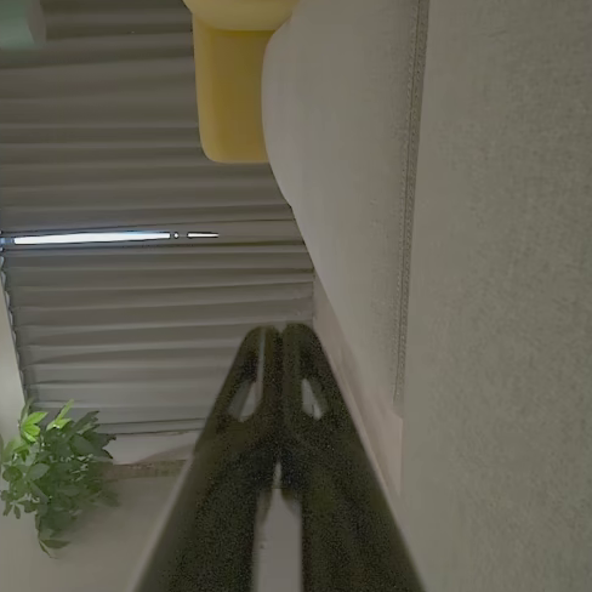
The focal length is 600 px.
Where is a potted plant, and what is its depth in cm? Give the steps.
Pixel: (55, 472)
Opposite edges: (51, 413), (61, 546)
Size in pixels = sqrt((61 - 51)^2 + (546 - 413)^2) = 133 px
Physical size ≈ 76.0 cm
Depth = focal length * physical size / size in pixels = 600 * 76.0 / 133 = 342.9 cm
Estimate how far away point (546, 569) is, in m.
0.22
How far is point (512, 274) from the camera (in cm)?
24.0
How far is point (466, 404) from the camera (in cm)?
29.3
